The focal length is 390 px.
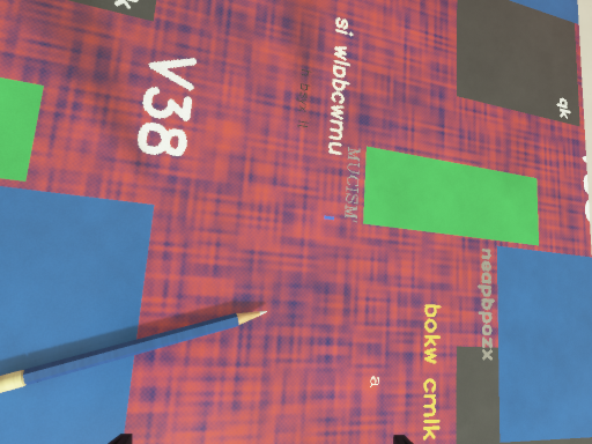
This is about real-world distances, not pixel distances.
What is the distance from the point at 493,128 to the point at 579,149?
3.90 inches

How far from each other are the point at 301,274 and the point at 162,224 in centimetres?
9.5

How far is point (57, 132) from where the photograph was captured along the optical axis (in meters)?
0.230

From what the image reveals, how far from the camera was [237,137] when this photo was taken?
262 mm

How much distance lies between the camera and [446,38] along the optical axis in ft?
1.080

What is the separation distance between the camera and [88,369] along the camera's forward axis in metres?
0.218

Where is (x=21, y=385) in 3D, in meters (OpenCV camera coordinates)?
(-0.143, 0.085, 0.202)

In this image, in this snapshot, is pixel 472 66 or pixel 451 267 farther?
pixel 472 66

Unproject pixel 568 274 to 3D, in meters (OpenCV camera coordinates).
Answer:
(0.234, 0.045, 0.333)

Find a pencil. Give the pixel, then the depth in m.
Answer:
(121,350), 0.217 m

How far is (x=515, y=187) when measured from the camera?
1.079 feet

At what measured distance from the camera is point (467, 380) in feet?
0.950

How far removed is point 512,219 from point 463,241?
55 mm

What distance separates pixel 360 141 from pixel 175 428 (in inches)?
8.87

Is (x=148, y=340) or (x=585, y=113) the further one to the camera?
(x=585, y=113)

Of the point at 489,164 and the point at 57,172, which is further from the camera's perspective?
the point at 489,164

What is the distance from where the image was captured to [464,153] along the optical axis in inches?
12.51

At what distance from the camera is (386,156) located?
0.969 feet
